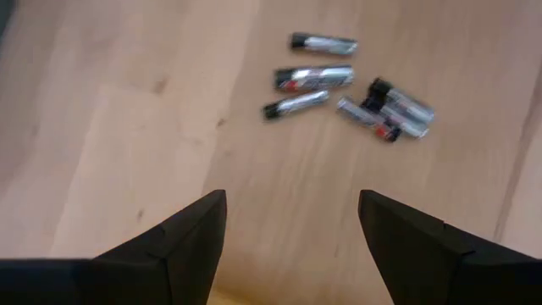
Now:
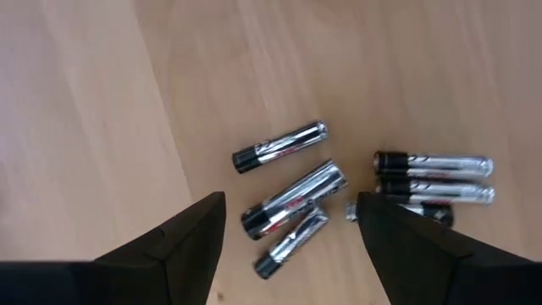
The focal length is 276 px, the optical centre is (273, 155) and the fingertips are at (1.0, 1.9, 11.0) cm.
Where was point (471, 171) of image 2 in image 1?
[420, 113]
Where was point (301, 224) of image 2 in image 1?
[309, 95]
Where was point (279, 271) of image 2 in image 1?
[275, 123]
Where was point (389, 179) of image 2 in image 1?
[375, 95]
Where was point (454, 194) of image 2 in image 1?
[405, 121]
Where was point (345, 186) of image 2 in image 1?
[349, 84]
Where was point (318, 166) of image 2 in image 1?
[339, 64]
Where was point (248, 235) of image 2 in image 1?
[275, 80]
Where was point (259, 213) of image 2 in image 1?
[288, 74]
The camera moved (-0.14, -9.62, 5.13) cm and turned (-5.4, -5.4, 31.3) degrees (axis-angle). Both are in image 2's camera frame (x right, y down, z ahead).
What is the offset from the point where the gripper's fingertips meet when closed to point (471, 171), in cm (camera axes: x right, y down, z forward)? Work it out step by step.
Match in image 1: (420, 113)
Lens distortion: small
Corrected for the turn = (420, 113) rotated by (5.4, 5.4, -31.3) degrees = (404, 0)
Parallax in y = 0 - 171 = -171 px
Pixels from centre = 0 - 155 = -155 px
Depth = (focal length × move down - pixels from centre × move ahead) / parallax = (276 × (-9.62) - (-155) × 5.13) / (-171) = (-2655.12 - (-795.15)) / (-171) = -1859.97 / (-171) = 10.9 cm
Right of the camera = (x - centre x) × depth / focal length = (471 - 273) × 10.9 / 276 = 7.8 cm
Down from the camera = (y - centre y) × depth / focal length = (171 - 155) × 10.9 / 276 = 0.6 cm
Offset = (right, down, depth) - fingertips = (7.8, 0.6, 10.9) - (1.0, 1.9, 11.0) = (6.8, -1.3, -0.1) cm
Is that point where the fingertips would close? no
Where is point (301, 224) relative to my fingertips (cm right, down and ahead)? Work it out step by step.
Match in image 1: (309, 95)
Lens distortion: small
Corrected for the turn = (309, 95) rotated by (5.4, 5.4, -31.3) degrees = (291, 50)
Parallax in y = 50 - 224 = -174 px
Pixels from centre = 50 - 155 = -105 px
Depth = (focal length × move down - pixels from centre × move ahead) / parallax = (276 × (-9.62) - (-105) × 5.13) / (-174) = (-2655.12 - (-538.65)) / (-174) = -2116.47 / (-174) = 12.2 cm
Right of the camera = (x - centre x) × depth / focal length = (301 - 273) × 12.2 / 276 = 1.2 cm
Down from the camera = (y - centre y) × depth / focal length = (224 - 155) × 12.2 / 276 = 3.0 cm
Offset = (right, down, depth) - fingertips = (1.2, 3.0, 12.2) - (1.0, 1.9, 11.0) = (0.2, 1.1, 1.2) cm
Is that point where the fingertips would close? maybe
